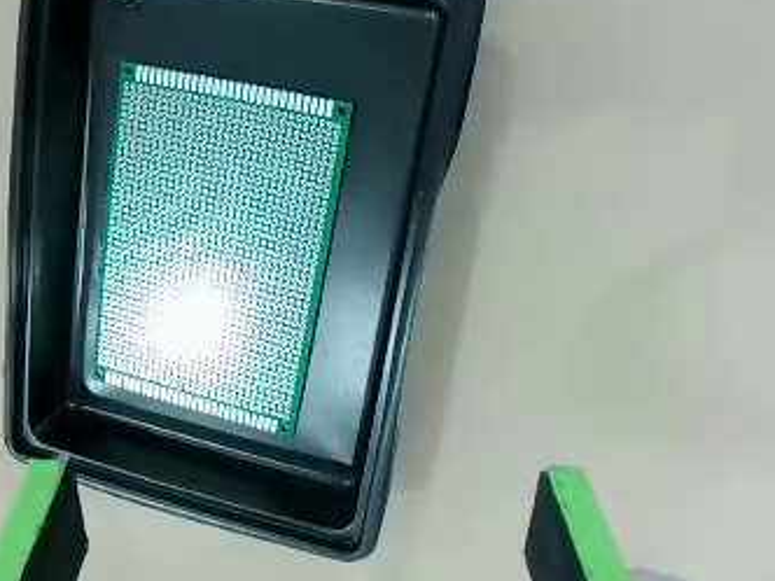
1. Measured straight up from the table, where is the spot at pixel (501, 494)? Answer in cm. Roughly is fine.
About 0 cm.
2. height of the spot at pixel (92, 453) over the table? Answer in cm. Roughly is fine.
About 2 cm.
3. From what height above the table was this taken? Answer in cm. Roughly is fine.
About 25 cm.
